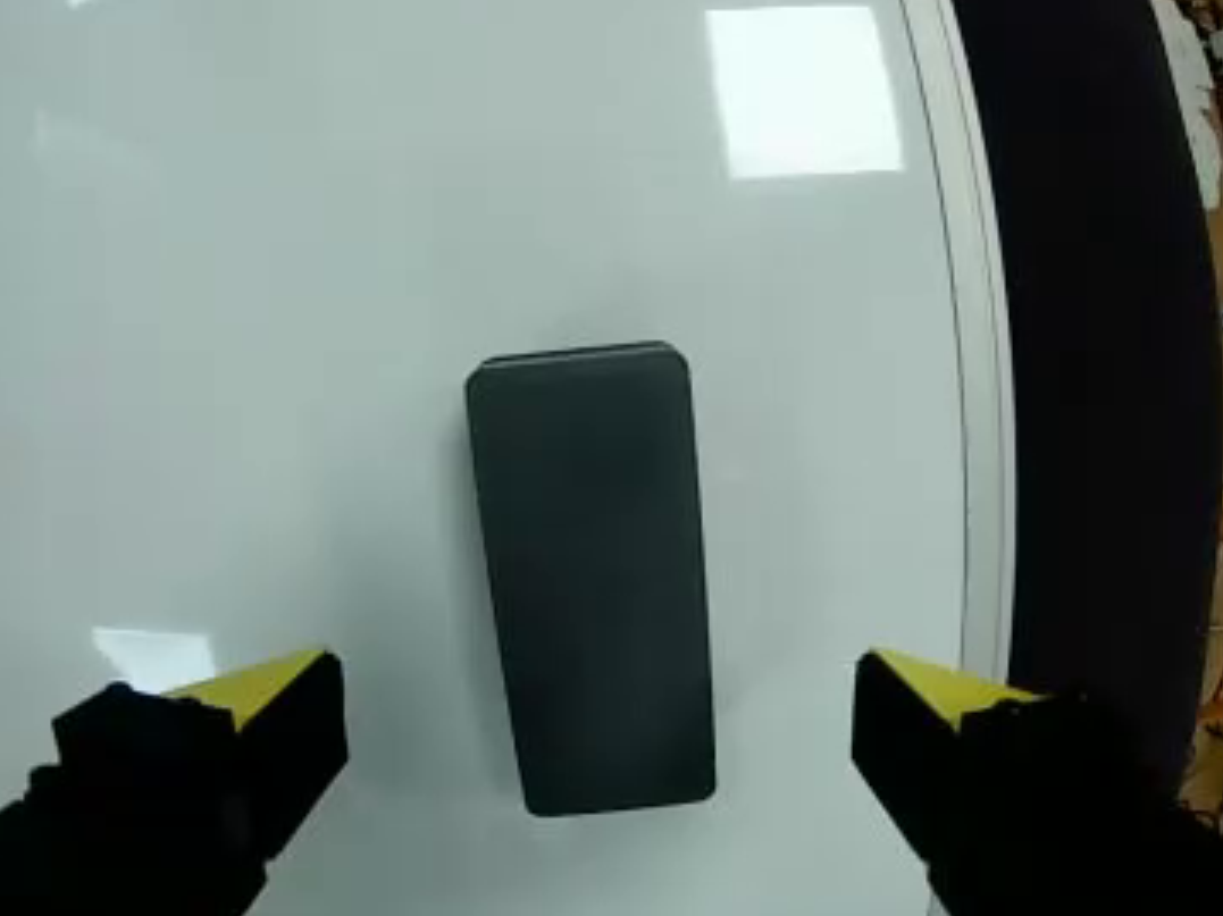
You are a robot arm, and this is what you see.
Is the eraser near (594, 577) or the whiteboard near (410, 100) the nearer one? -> eraser
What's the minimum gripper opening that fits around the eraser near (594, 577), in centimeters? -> 4.6
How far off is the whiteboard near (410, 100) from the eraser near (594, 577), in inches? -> 5.3
